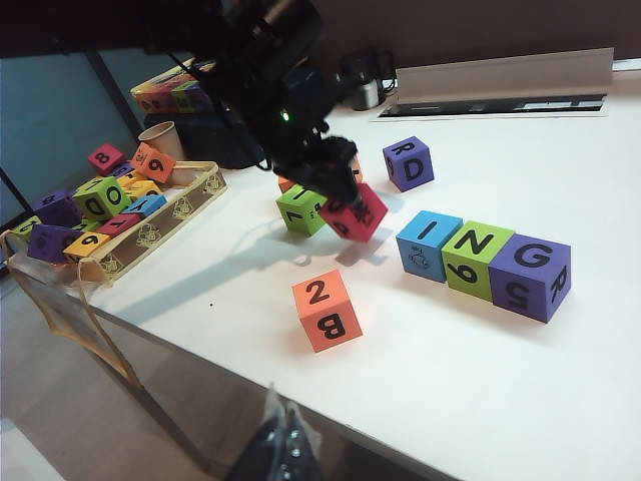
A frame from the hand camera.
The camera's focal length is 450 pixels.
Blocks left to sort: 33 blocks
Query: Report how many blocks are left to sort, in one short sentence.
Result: There are 33 blocks left to sort.
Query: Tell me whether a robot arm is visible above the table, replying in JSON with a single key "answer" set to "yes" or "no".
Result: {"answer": "yes"}
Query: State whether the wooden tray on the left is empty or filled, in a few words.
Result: filled with blocks
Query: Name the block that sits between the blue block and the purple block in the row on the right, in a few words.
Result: the green block with an N
Query: Report the depth value at the paper cup at column 160, row 141. Reply in plain English.
Result: Looks like 35.2 inches.
